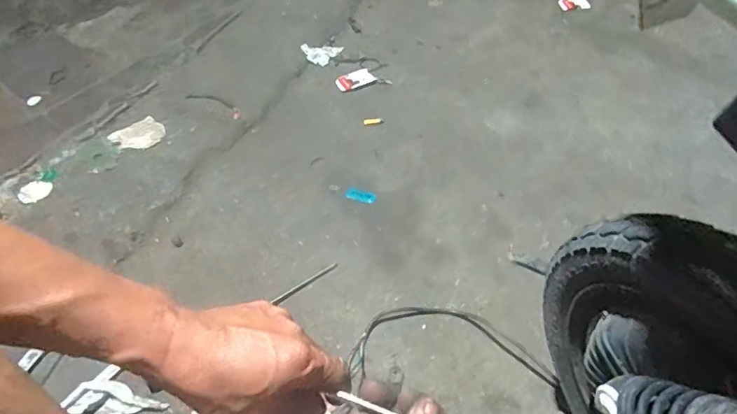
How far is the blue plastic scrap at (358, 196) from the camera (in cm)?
87.7
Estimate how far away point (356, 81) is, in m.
1.069
